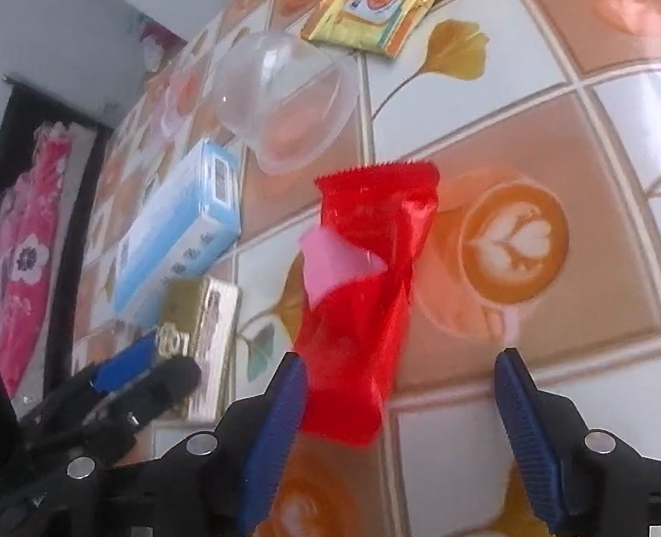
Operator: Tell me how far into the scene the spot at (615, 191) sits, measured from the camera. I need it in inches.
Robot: roughly 4.0 inches
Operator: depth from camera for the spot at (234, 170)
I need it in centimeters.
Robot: roughly 25.6 centimeters
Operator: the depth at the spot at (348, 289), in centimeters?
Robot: roughly 13.6 centimeters
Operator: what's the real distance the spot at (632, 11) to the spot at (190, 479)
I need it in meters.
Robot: roughly 0.202 meters
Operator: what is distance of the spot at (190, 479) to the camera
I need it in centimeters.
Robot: roughly 6.9 centimeters
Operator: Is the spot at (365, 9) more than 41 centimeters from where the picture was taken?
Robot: no
